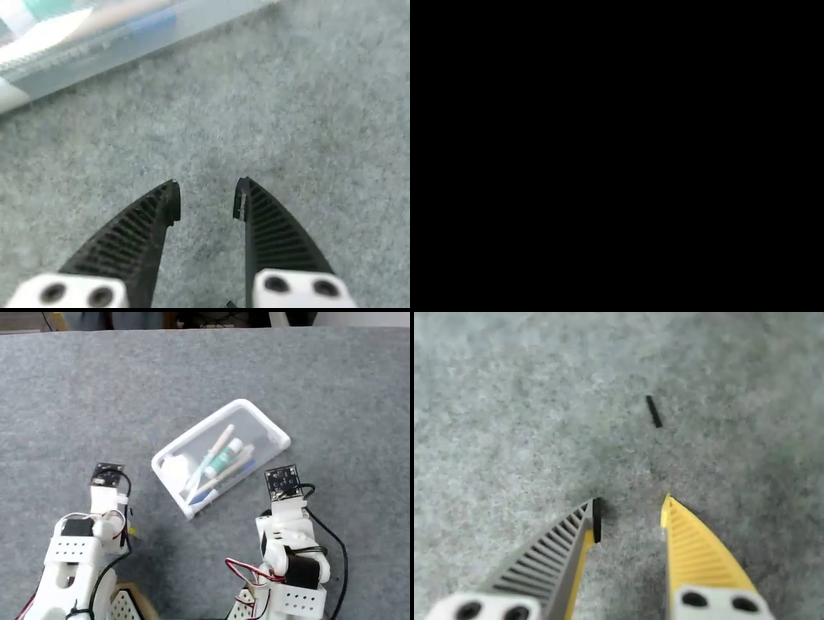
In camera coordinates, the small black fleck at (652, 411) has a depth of 11cm.
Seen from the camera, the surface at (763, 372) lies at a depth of 10cm.
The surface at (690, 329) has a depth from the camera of 10cm.
